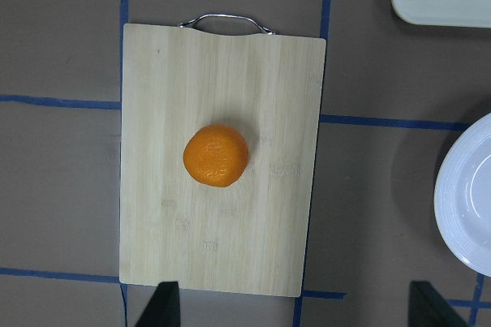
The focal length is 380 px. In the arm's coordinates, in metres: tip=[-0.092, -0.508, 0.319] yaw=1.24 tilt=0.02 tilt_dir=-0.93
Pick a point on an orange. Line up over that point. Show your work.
Orange: pixel (215, 157)
Spot straight below the gripper: (276, 170)
Error right in the image ≈ -0.065 m
Error up in the image ≈ 0.027 m
Image right, in the arm's axes = (cos(yaw), sin(yaw)) = (cos(1.24), sin(1.24)) = (0.325, 0.946)
Image up, in the arm's axes = (-sin(yaw), cos(yaw)) = (-0.946, 0.325)
Move = error right · image right + error up · image up = -0.065 · (0.325, 0.946) + 0.027 · (-0.946, 0.325) = (-0.047, -0.053) m
Target = tip + move = (-0.092, -0.508) + (-0.047, -0.053) = (-0.139, -0.561) m
Distance to move = √((-0.047)² + (-0.053)²) = 0.071 m
Lined up before moving (within 0.02 m)? 0.071 ≥ 0.02, so no
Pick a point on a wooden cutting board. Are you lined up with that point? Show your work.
Wooden cutting board: pixel (235, 238)
Spot straight below the gripper: (276, 170)
Error right in the image ≈ -0.053 m
Error up in the image ≈ -0.088 m
Image right, in the arm's axes = (cos(yaw), sin(yaw)) = (cos(1.24), sin(1.24)) = (0.325, 0.946)
Image up, in the arm's axes = (-sin(yaw), cos(yaw)) = (-0.946, 0.325)
Move = error right · image right + error up · image up = -0.053 · (0.325, 0.946) + (-0.088) · (-0.946, 0.325) = (0.066, -0.079) m
Target = tip + move = (-0.092, -0.508) + (0.066, -0.079) = (-0.026, -0.587) m
Distance to move = √(0.066² + (-0.079)²) = 0.103 m
Lined up (within 0.02 m)? 0.103 ≥ 0.02, so no
